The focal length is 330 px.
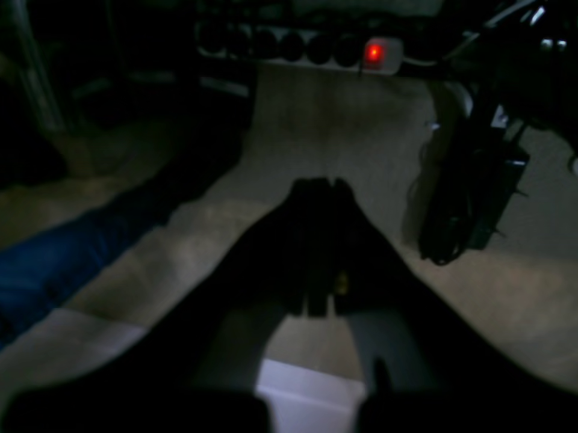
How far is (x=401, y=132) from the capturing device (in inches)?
23.67

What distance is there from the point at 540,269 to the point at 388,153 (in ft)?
1.291

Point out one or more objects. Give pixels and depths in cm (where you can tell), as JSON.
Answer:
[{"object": "dim floor", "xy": [344, 132], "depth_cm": 62.8}, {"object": "power strip", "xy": [307, 49]}]

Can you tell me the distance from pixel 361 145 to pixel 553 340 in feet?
2.051

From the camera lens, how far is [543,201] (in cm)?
56.1

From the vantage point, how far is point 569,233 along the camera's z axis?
57.7cm

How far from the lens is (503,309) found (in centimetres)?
69.0

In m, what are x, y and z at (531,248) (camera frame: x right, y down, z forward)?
(0.479, 0.063, 0.609)

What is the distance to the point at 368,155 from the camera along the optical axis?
2.093ft

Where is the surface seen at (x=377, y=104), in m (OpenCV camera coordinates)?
(0.162, -0.205, 0.590)

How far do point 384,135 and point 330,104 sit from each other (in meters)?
0.118

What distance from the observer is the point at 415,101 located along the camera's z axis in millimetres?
570

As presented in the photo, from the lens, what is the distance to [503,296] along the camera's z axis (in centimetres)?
67.5

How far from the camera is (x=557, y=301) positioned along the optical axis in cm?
64.7
